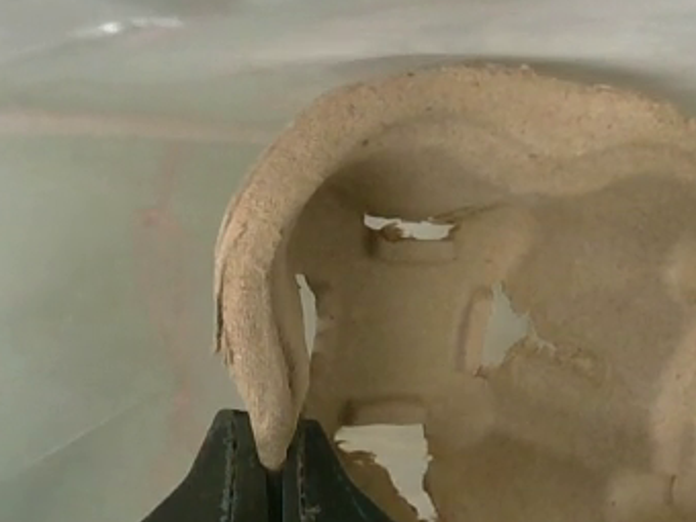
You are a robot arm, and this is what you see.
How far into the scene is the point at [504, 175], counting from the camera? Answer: Measured from the camera, the point at [504, 175] is 0.136 meters away.
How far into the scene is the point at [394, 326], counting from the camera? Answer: Measured from the camera, the point at [394, 326] is 0.167 meters away.
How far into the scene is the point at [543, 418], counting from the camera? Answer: Measured from the camera, the point at [543, 418] is 0.170 meters away.
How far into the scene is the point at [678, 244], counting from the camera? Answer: Measured from the camera, the point at [678, 244] is 0.151 meters away.
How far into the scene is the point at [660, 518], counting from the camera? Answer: Measured from the camera, the point at [660, 518] is 0.159 meters away.
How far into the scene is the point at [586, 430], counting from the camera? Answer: Measured from the camera, the point at [586, 430] is 0.164 meters away.
